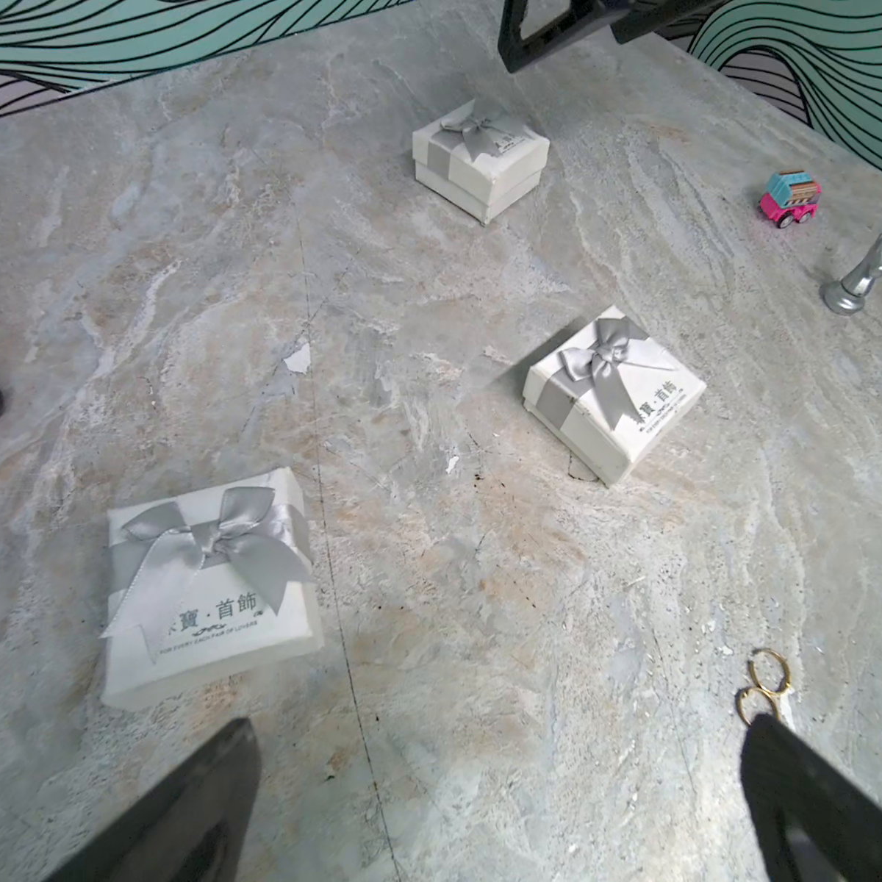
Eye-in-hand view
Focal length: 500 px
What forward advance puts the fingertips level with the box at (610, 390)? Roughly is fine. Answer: about 19 cm
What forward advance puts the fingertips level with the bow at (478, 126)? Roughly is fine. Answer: about 37 cm
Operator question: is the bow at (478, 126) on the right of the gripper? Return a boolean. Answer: false
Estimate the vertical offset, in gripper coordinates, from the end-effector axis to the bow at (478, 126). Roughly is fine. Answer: up 12 cm
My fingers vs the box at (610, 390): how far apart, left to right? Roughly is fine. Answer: right 6 cm
